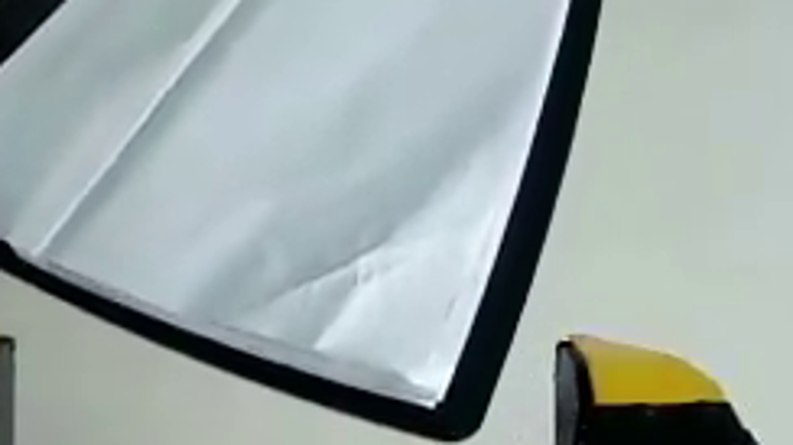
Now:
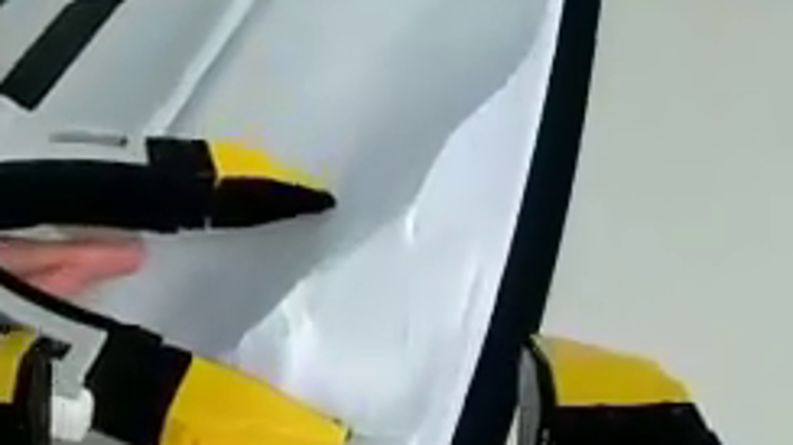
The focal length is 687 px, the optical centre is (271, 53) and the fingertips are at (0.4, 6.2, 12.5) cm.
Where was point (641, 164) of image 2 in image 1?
[622, 158]
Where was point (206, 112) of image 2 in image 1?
[229, 54]
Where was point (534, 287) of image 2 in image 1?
[530, 246]
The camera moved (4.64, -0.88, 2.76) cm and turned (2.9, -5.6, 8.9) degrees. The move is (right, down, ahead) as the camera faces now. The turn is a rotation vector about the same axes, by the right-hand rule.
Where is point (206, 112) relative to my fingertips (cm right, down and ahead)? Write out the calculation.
Same point in image 1: (229, 54)
Lens distortion: small
Without the rotation = (229, 54) rotated by (-2.9, 5.6, -8.9) degrees = (299, 90)
Parallax in x = 299 − 206 = 93 px
Pixels from centre = 299 − 271 = 28 px
Depth = (focal length × move right − pixels from centre × move ahead) / parallax = (687 × 4.64 − 28 × 2.76) / 93 = (3187.68 − 77.28) / 93 = 3110.4 / 93 = 33.4 cm
Right of the camera = (x − centre x) × depth / focal length = (206 − 271) × 33.4 / 687 = -3.2 cm
Down from the camera = (y − centre y) × depth / focal length = (112 − 53) × 33.4 / 687 = 2.9 cm
From the fingertips = (right, down, depth) − fingertips = (-3.2, 2.9, 33.4) − (0.4, 6.2, 12.5) = (-3.6, -3.3, 20.9) cm
Would closing now pinch that exact spot? no
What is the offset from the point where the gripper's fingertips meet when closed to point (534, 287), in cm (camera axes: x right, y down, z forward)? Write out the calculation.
Same point in image 1: (530, 246)
Lens distortion: noticeable, but triangulation still works here
Without the rotation = (530, 246) rotated by (-2.9, 5.6, -8.9) degrees = (646, 243)
Parallax in x = 646 − 534 = 112 px
Pixels from centre = 646 − 271 = 375 px
Depth = (focal length × move right − pixels from centre × move ahead) / parallax = (687 × 4.64 − 375 × 2.76) / 112 = (3187.68 − 1035) / 112 = 2152.68 / 112 = 19.2 cm
Right of the camera ≈ 8.1 cm
Down from the camera ≈ 7.2 cm
From the fingertips = (right, down, depth) − fingertips = (8.1, 7.2, 19.2) − (0.4, 6.2, 12.5) = (7.7, 1.0, 6.7) cm
Would closing now pinch that exact spot? no
